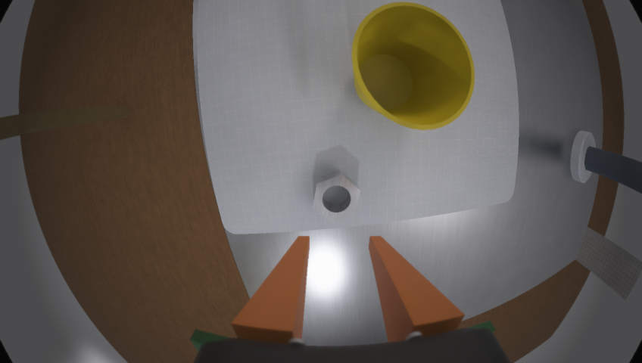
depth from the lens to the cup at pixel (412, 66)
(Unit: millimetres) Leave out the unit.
168
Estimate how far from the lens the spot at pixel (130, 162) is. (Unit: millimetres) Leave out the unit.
1089
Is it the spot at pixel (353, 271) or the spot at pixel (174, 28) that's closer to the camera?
spot at pixel (353, 271)
